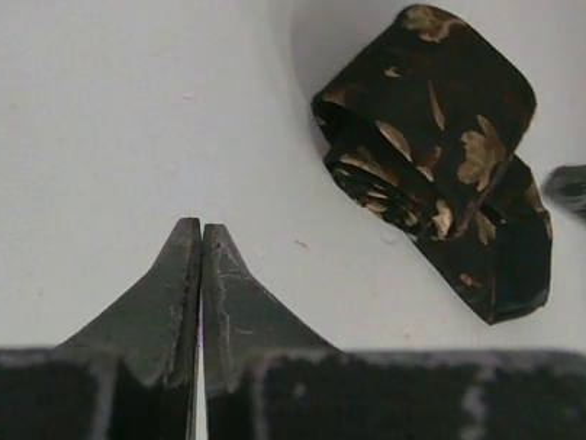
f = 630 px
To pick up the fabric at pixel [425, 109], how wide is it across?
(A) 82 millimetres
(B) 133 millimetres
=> (A) 82 millimetres
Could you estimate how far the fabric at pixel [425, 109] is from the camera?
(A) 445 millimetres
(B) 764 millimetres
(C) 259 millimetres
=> (C) 259 millimetres
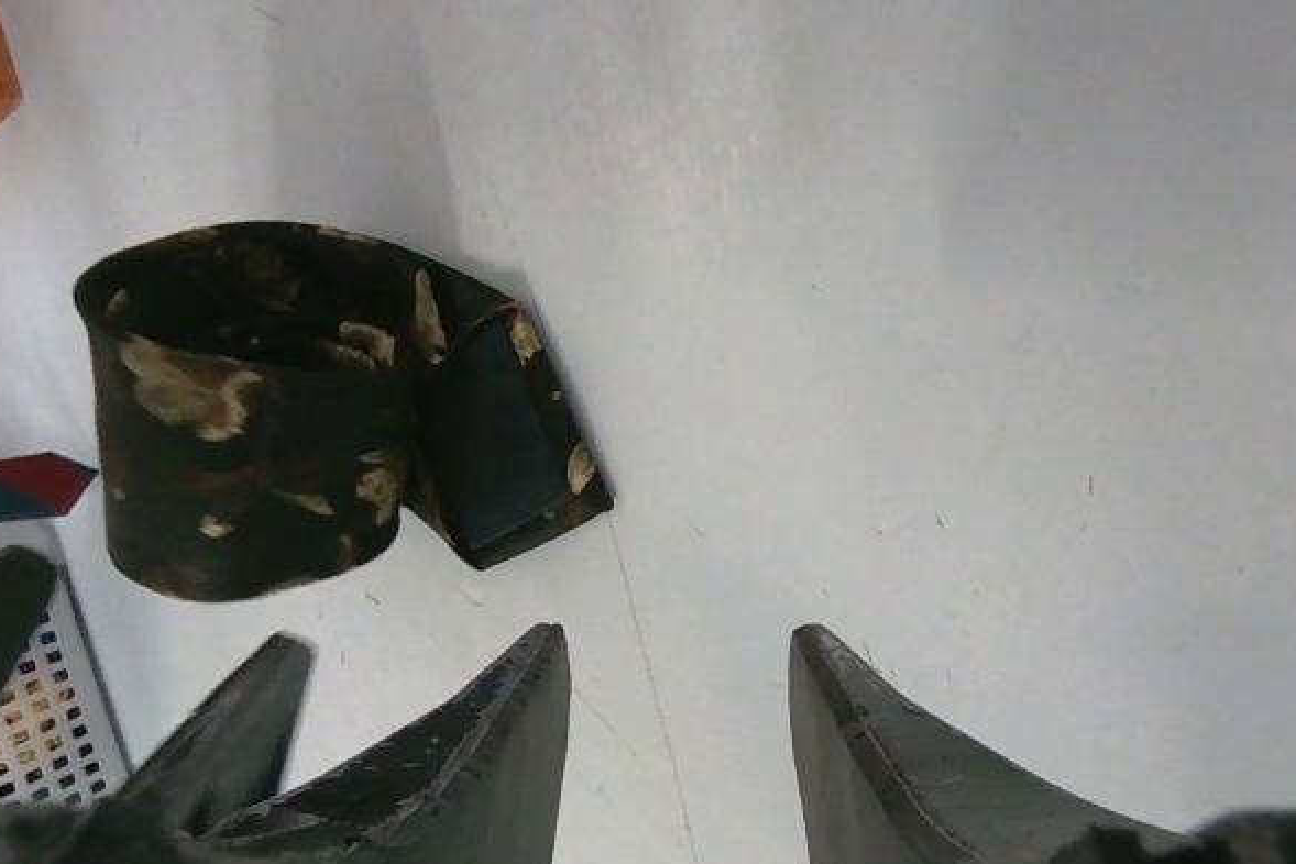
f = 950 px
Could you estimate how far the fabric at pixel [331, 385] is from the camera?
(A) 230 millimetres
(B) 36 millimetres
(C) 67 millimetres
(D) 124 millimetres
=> (A) 230 millimetres
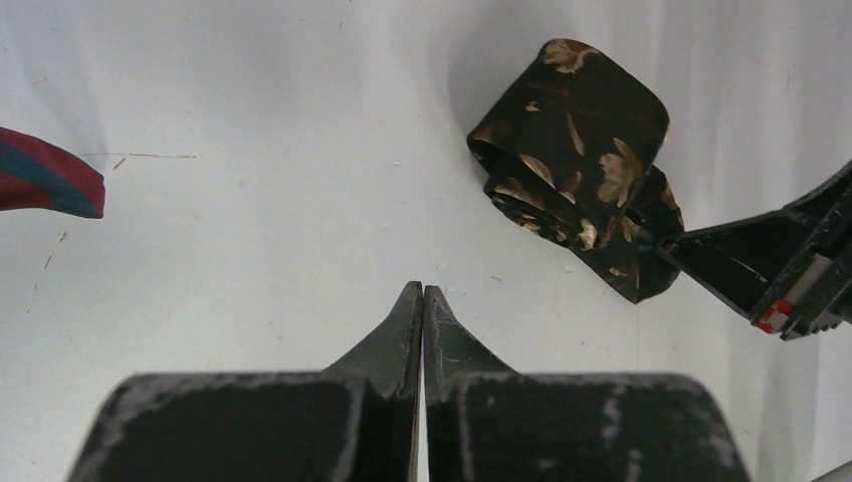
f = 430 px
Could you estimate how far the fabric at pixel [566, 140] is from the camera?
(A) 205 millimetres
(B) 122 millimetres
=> (A) 205 millimetres
